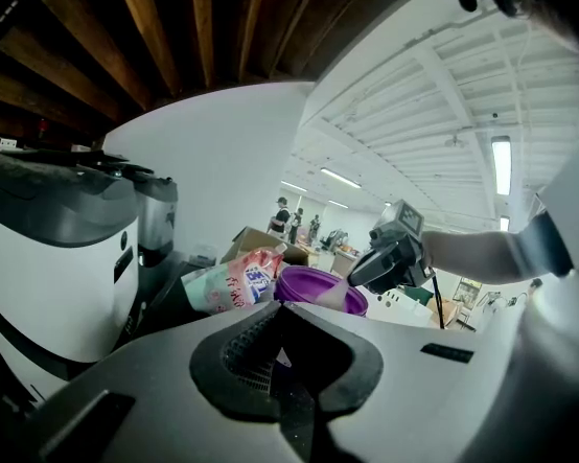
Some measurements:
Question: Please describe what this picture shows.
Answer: A wide-angle view shows a table in a bright workshop with a purple container, a colourful printed bag and a cardboard box, while an arm with a dark device at its end reaches in from the right and a dark gripper is visible at the bottom.

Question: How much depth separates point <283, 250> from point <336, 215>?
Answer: about 524.5 cm

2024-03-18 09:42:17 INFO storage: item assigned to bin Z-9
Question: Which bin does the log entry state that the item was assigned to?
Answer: The item was assigned to bin Z-9.

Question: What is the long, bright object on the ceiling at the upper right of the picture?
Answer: It is a ceiling light.

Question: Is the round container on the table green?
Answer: No, the round container is purple.

